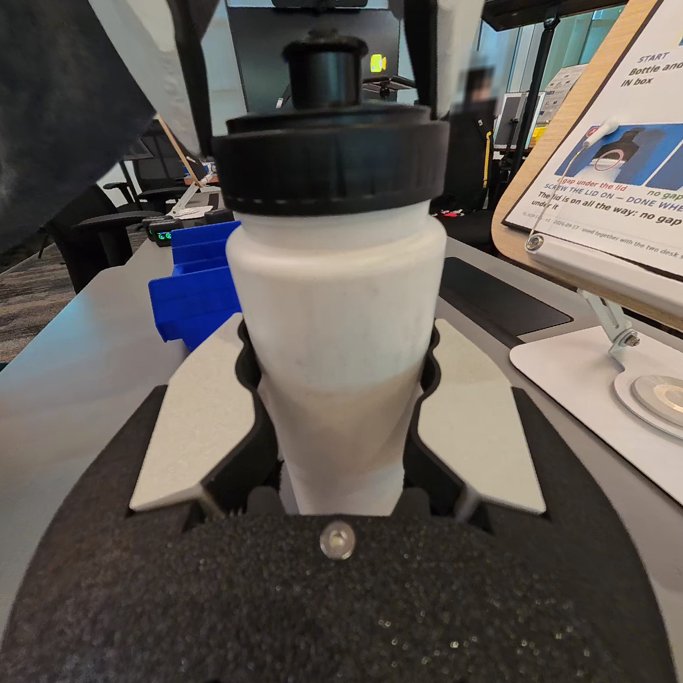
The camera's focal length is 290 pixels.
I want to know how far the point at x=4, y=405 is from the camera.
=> 29.8 centimetres
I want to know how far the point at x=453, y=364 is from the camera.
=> 9.6 centimetres
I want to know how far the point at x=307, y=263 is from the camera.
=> 7.0 centimetres
